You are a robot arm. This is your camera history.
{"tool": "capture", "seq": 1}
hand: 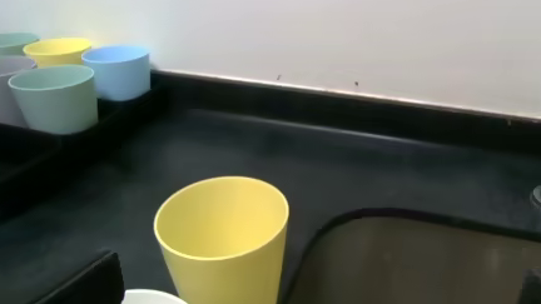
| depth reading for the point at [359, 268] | 33.5 centimeters |
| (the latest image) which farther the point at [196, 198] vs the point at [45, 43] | the point at [45, 43] |
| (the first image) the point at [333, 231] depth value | 35.7 centimeters |
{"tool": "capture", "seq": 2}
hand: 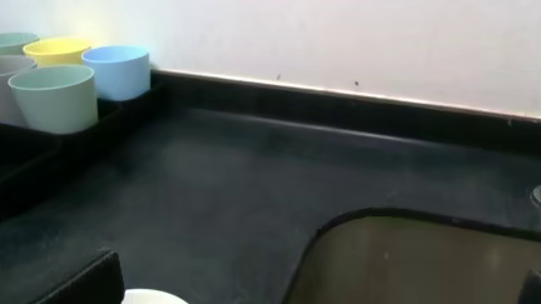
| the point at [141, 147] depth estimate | 49.2 centimeters |
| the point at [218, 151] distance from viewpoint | 48.0 centimeters |
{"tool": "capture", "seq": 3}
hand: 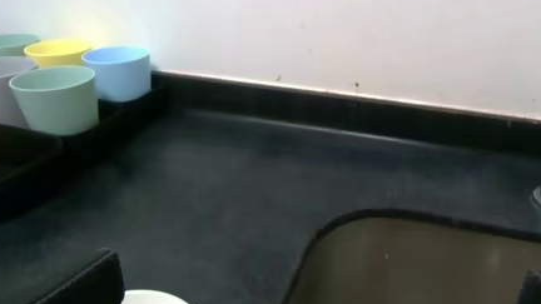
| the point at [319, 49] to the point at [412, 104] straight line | 13.0 centimeters |
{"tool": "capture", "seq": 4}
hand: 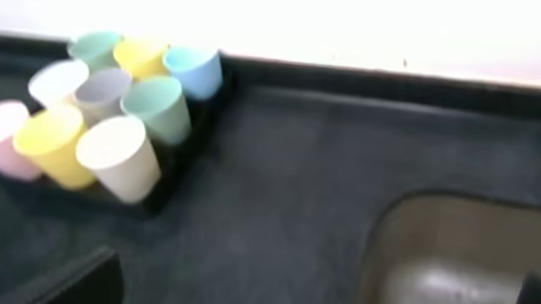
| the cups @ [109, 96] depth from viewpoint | 57.5 centimeters |
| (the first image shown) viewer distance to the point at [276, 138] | 49.9 centimeters |
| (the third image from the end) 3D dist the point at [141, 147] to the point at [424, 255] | 32.9 centimeters |
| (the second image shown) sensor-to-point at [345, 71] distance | 48.7 centimeters |
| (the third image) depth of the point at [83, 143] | 43.6 centimeters |
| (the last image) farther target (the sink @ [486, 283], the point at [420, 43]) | the point at [420, 43] |
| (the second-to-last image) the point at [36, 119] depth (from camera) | 43.8 centimeters |
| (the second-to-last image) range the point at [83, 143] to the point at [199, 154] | 11.6 centimeters |
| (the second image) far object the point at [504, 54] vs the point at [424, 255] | the point at [504, 54] |
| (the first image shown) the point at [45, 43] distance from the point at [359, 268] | 49.0 centimeters |
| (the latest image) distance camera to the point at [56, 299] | 8.2 centimeters |
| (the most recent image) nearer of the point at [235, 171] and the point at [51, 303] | the point at [51, 303] |
